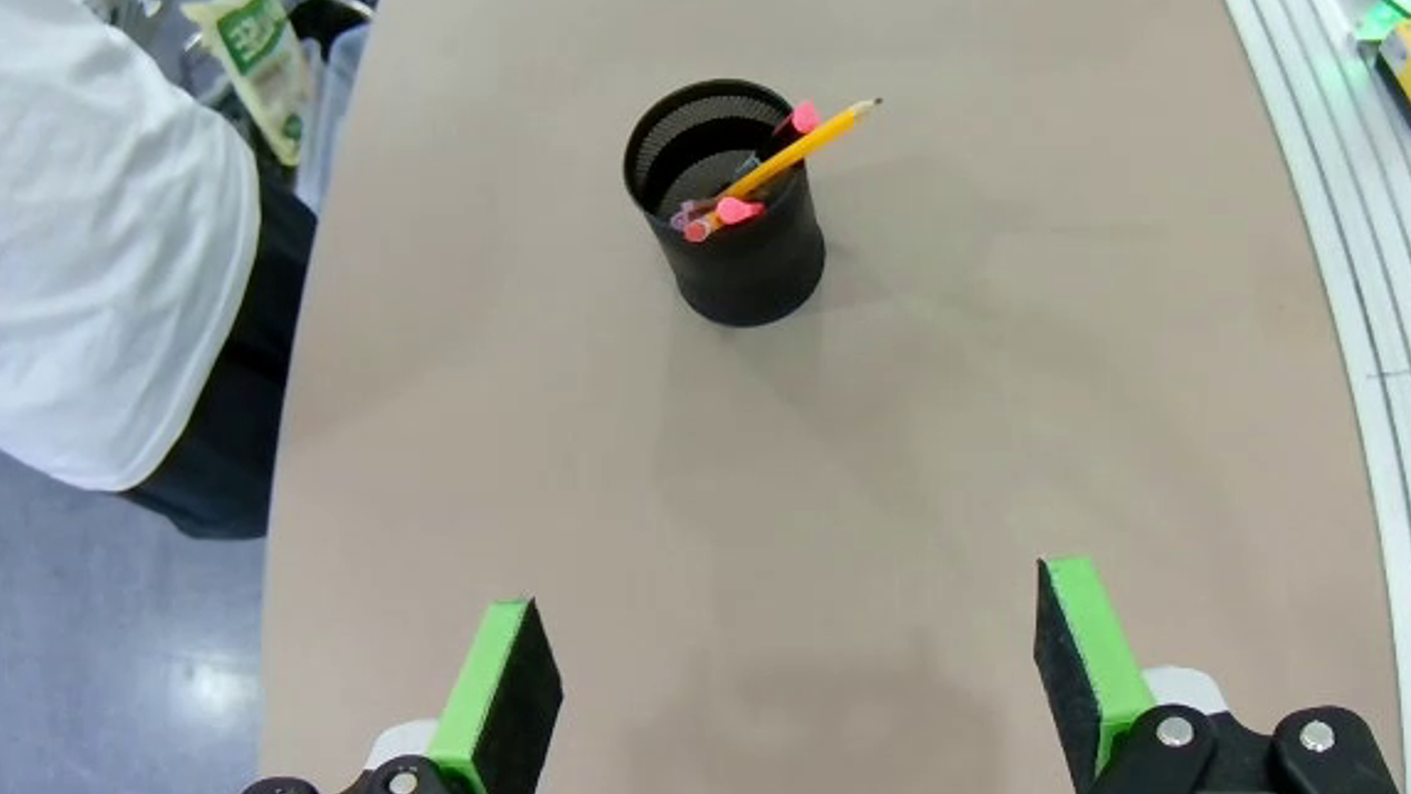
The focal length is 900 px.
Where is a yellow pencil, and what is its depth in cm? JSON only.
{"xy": [793, 149], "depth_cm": 36.1}
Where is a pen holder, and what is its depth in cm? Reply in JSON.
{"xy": [751, 272], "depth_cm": 41.6}
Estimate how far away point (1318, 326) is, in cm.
42.0
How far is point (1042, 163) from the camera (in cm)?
47.7
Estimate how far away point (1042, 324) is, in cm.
44.2
